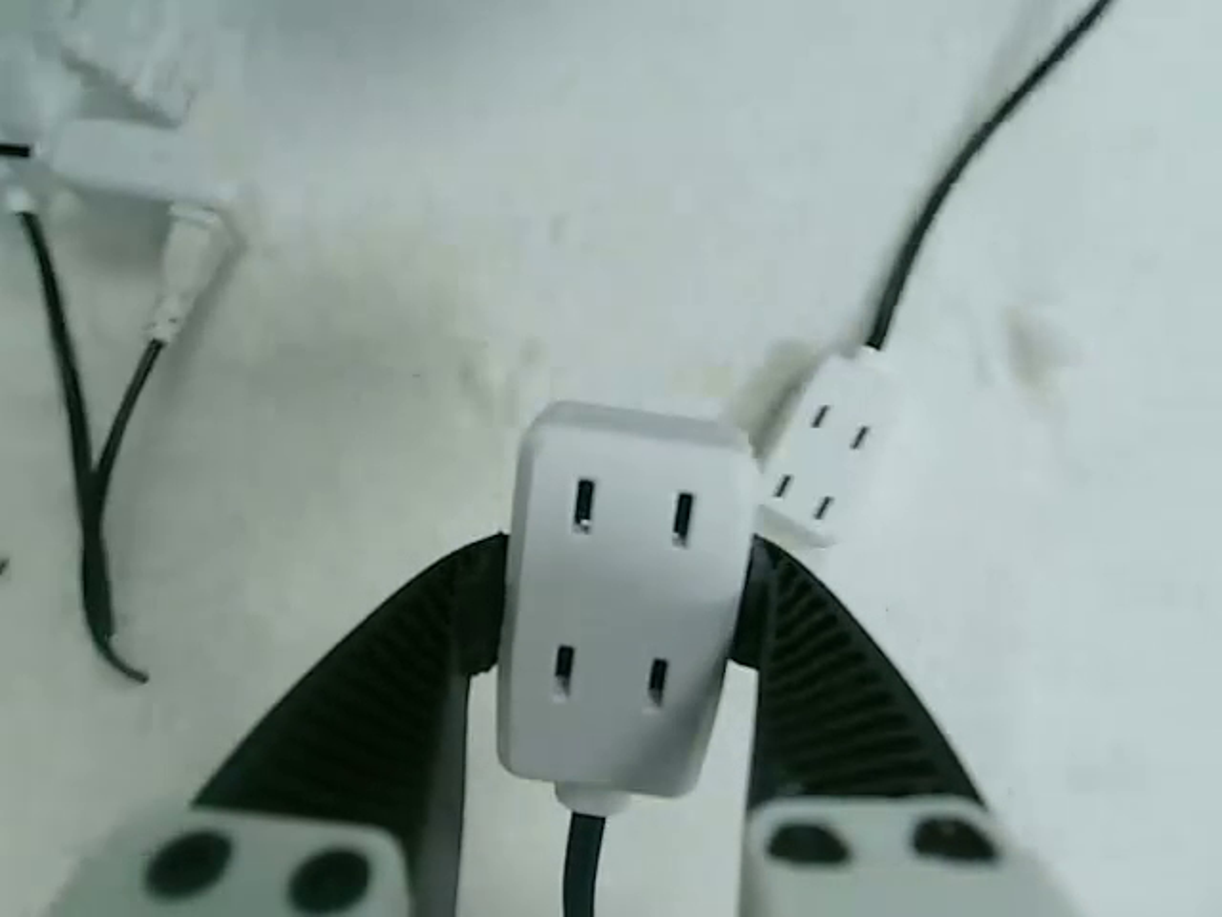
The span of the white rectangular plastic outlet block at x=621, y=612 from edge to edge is 0.033 metres.
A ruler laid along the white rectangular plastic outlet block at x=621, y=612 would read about 0.057 metres.
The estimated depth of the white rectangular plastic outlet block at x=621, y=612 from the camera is 0.123 metres.
